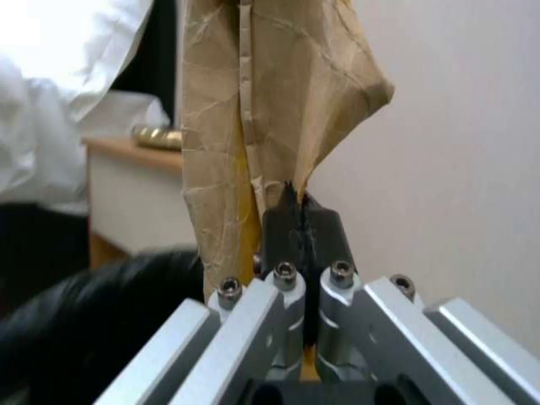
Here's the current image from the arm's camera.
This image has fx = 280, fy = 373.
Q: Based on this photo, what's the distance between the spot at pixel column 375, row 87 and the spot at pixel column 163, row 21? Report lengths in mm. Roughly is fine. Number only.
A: 946
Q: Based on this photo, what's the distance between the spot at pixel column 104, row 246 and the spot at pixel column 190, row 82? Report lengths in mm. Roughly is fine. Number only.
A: 664
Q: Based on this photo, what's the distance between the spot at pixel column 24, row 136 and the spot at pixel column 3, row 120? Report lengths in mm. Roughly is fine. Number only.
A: 43
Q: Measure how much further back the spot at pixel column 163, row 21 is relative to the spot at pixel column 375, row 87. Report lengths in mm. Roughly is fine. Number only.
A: 757
